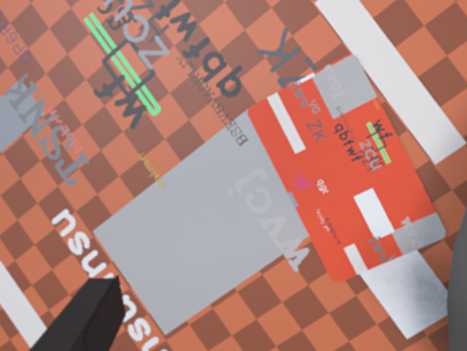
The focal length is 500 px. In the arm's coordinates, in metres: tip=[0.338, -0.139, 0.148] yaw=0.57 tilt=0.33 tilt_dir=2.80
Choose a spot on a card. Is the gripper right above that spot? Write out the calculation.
Card: at (346, 169)
Where the gripper would land: (353, 205)
Gap right in the image ≈ -0.002 m
Gap up in the image ≈ 0.015 m
Image right, in the arm's axes = (cos(yaw), sin(yaw)) = (cos(0.57), sin(0.57)) = (0.842, 0.540)
Image up, in the arm's axes = (-sin(yaw), cos(yaw)) = (-0.540, 0.842)
Move = gap right × image right + gap up × image up = -0.002 × (0.842, 0.540) + 0.015 × (-0.540, 0.842) = (-0.010, 0.012) m
New position = tip + move = (0.338, -0.139) + (-0.010, 0.012) = (0.328, -0.127) m
Distance to move = √((-0.010)² + 0.012²) = 0.016 m
Lined up (within 0.02 m)? 0.016 < 0.02, so yes
